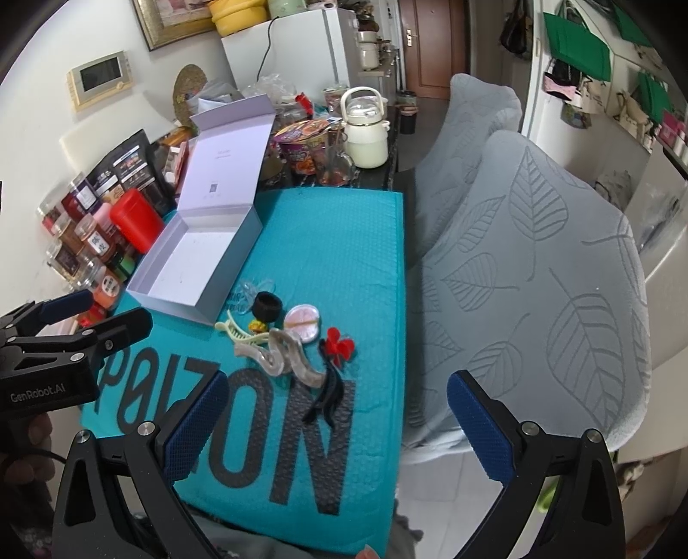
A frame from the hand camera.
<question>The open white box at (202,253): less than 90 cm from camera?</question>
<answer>Yes.</answer>
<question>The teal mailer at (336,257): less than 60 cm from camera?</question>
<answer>Yes.</answer>
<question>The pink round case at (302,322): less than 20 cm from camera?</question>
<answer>No.</answer>
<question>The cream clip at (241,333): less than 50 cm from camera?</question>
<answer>Yes.</answer>
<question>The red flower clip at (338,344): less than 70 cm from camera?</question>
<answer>Yes.</answer>
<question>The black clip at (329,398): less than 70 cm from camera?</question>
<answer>Yes.</answer>
